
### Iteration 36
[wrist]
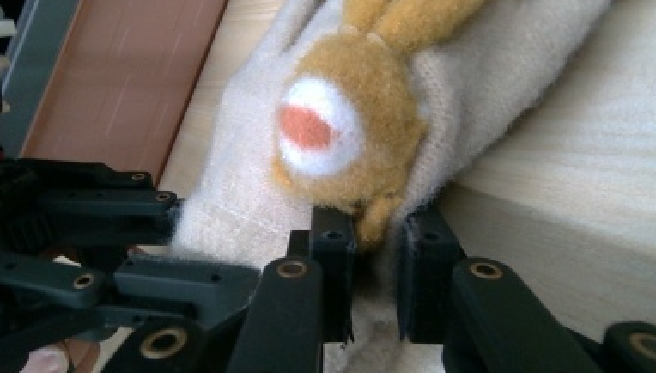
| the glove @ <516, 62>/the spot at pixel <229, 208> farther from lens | The spot at pixel <229, 208> |
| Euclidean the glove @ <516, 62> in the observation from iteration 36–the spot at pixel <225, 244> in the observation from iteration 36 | 9.0 centimeters |
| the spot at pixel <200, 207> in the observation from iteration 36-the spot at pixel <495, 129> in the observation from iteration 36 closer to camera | The spot at pixel <495, 129> in the observation from iteration 36 |

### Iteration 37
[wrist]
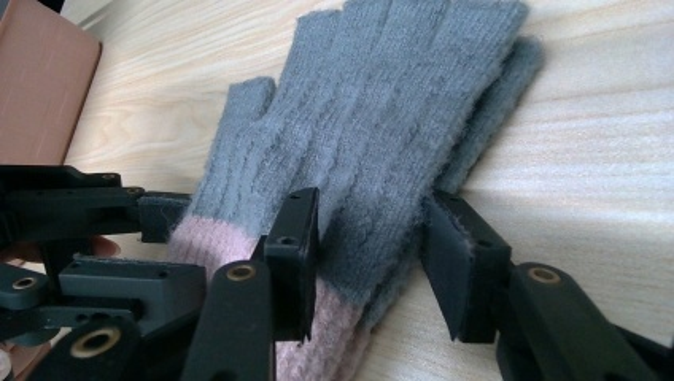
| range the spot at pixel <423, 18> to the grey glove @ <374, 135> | 4.4 centimeters |
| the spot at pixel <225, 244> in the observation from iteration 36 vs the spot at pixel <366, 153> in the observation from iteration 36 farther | The spot at pixel <225, 244> in the observation from iteration 36 |
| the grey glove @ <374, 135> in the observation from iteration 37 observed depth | 11.4 centimeters |
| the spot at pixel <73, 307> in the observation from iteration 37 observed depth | 10.3 centimeters |
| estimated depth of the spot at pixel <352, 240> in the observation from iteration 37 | 11.1 centimeters |
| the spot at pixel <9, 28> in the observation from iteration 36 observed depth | 13.7 centimeters |
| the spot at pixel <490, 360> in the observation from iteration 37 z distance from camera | 8.8 centimeters |
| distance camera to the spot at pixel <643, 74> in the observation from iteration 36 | 8.3 centimeters |
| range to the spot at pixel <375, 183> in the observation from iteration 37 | 11.0 centimeters |
